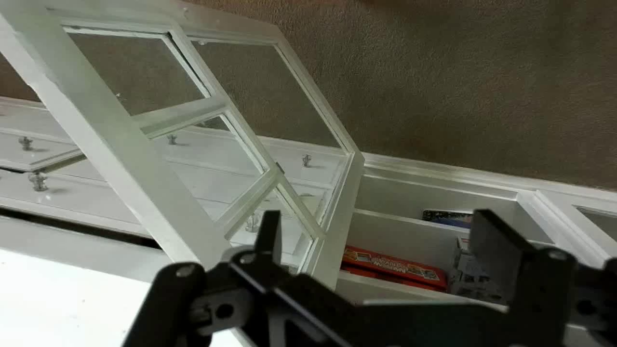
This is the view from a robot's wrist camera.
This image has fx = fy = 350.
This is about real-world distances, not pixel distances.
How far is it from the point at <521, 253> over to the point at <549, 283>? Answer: 3.2 centimetres
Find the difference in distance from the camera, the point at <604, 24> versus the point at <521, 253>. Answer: 88.1 centimetres
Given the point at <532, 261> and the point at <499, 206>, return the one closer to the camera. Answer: the point at <532, 261>
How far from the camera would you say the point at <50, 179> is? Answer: 73.0 centimetres
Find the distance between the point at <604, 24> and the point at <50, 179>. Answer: 146.5 centimetres
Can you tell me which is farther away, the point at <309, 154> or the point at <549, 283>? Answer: the point at <309, 154>
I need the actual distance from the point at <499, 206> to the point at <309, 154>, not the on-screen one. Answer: 62.6 centimetres
